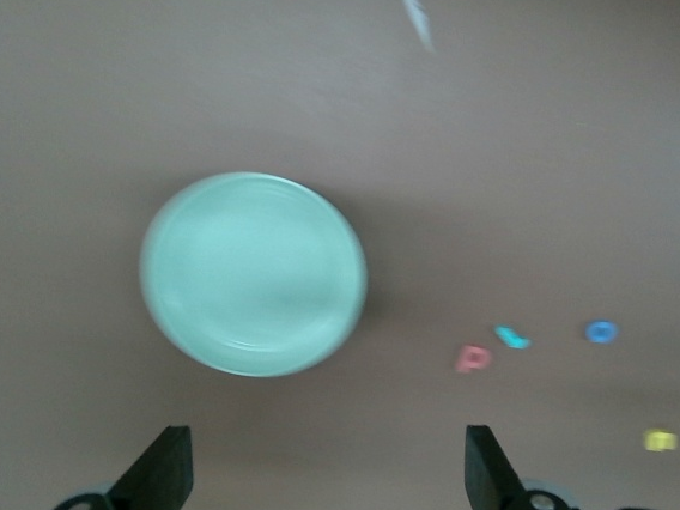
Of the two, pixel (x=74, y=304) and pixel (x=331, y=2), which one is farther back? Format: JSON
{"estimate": "pixel (x=74, y=304)"}
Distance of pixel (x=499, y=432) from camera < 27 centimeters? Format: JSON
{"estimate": false}
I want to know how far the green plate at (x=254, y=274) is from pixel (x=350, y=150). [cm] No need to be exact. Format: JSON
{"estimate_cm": 15}
